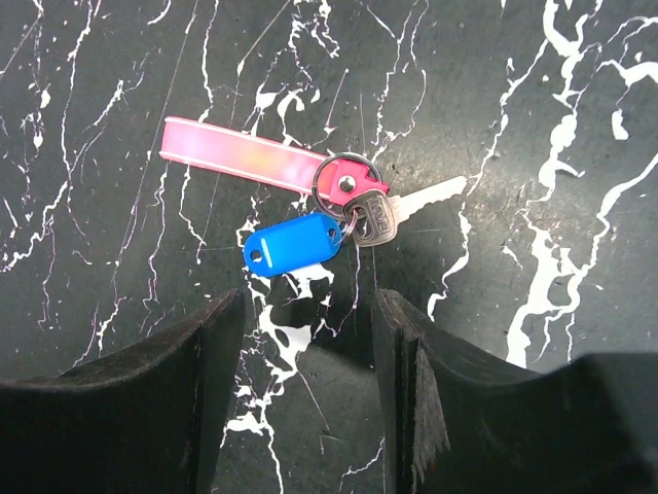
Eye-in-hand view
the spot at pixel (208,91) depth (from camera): 19.2 centimetres
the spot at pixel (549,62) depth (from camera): 15.9 centimetres
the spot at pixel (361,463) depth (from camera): 19.1 centimetres
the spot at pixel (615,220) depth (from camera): 15.8 centimetres
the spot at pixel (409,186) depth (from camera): 17.5 centimetres
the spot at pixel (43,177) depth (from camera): 21.7 centimetres
